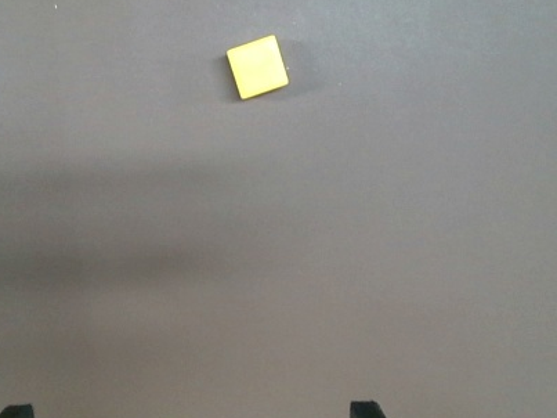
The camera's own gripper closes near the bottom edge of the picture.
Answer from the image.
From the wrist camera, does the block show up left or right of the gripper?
right

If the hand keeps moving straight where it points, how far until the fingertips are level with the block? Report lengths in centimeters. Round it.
39

